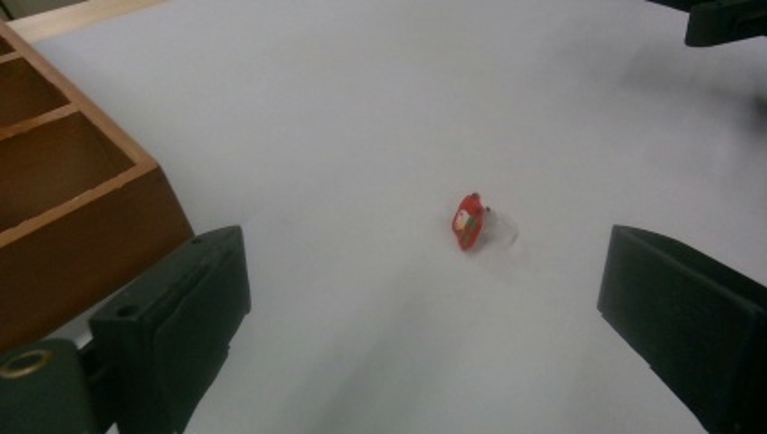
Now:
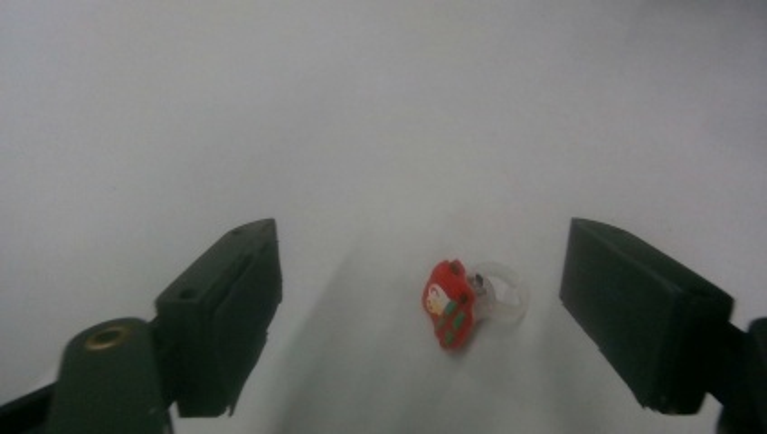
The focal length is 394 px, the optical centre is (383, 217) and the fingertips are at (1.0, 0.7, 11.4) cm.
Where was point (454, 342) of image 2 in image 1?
[470, 243]
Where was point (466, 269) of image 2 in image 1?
[481, 198]
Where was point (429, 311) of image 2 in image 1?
[455, 229]
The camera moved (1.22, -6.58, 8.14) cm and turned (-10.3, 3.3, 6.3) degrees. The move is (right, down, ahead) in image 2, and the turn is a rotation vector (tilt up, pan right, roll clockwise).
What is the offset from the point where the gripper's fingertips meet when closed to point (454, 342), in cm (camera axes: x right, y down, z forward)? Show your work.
Same point in image 1: (470, 243)
Lens distortion: small
Corrected for the turn = (470, 243) rotated by (10.3, -3.3, -6.3) degrees = (445, 164)
Shift in y = 164 − 342 = -178 px
Pixels from centre = 164 − 217 = -53 px
Depth = (focal length × move down − pixels from centre × move ahead) ÷ shift = (394 × (-6.58) − (-53) × 8.14) ÷ (-178) = (-2592.52 − (-431.42)) ÷ (-178) = -2161.1 ÷ (-178) = 12.1 cm
Right of the camera = (x − centre x) × depth ÷ focal length = (454 − 383) × 12.1 ÷ 394 = 2.2 cm
Down from the camera = (y − centre y) × depth ÷ focal length = (342 − 217) × 12.1 ÷ 394 = 3.8 cm
Offset = (right, down, depth) − fingertips = (2.2, 3.8, 12.1) − (1.0, 0.7, 11.4) = (1.2, 3.1, 0.7) cm
Would the fingertips close on that exact spot? no
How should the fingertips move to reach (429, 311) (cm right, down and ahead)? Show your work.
Same point in image 1: (455, 229)
Lens distortion: small
Corrected for the turn = (455, 229) rotated by (10.3, -3.3, -6.3) degrees = (429, 151)
Shift in y = 151 − 311 = -160 px
Pixels from centre = 151 − 217 = -66 px
Depth = (focal length × move down − pixels from centre × move ahead) ÷ shift = (394 × (-6.58) − (-66) × 8.14) ÷ (-160) = (-2592.52 − (-537.24)) ÷ (-160) = -2055.28 ÷ (-160) = 12.8 cm
Right of the camera = (x − centre x) × depth ÷ focal length = (429 − 383) × 12.8 ÷ 394 = 1.5 cm
Down from the camera = (y − centre y) × depth ÷ focal length = (311 − 217) × 12.8 ÷ 394 = 3.1 cm
Offset = (right, down, depth) − fingertips = (1.5, 3.1, 12.8) − (1.0, 0.7, 11.4) = (0.5, 2.4, 1.4) cm
Would the fingertips close on that exact spot? no
